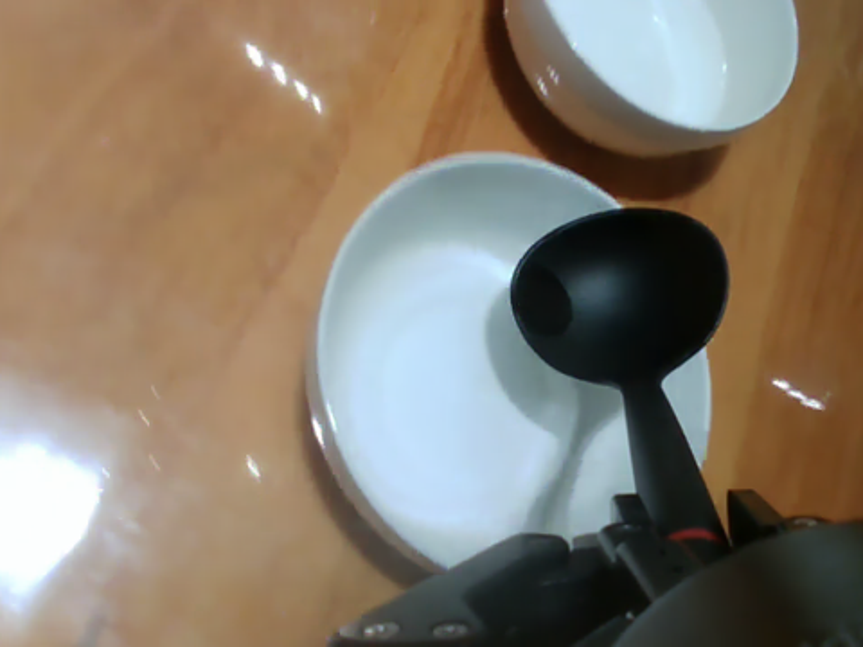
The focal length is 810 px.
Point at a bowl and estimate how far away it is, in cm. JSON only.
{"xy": [655, 72], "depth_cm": 51.9}
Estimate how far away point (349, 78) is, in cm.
43.6
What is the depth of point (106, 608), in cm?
32.1
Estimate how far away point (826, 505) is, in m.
0.503
